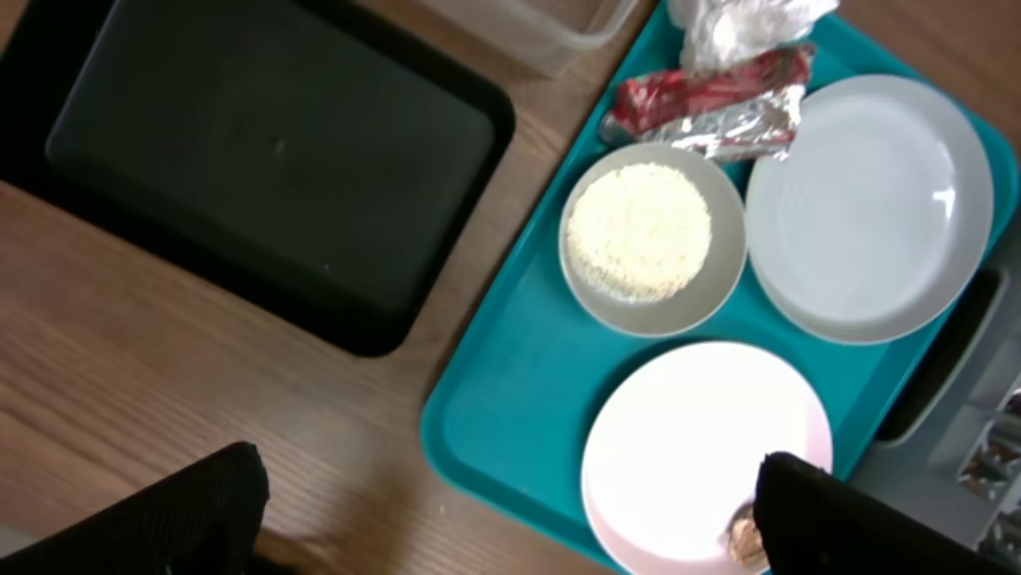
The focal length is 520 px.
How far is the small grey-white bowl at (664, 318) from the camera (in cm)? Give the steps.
Physical size ≈ 12.4 cm
Edges: (652, 144), (652, 336)
Apparent size = 336 - 144 = 192 px
Distance from the camera = focal length * physical size / apparent size = 520 * 12.4 / 192 = 33.6 cm
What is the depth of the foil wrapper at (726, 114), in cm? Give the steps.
Physical size ≈ 12.3 cm
Edges: (603, 139), (801, 100)
Apparent size = sqrt((801 - 603)^2 + (139 - 100)^2) = 202 px
Distance from the camera = focal length * physical size / apparent size = 520 * 12.3 / 202 = 31.7 cm
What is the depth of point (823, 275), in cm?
38.0
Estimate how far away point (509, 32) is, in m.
0.299
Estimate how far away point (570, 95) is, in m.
0.355
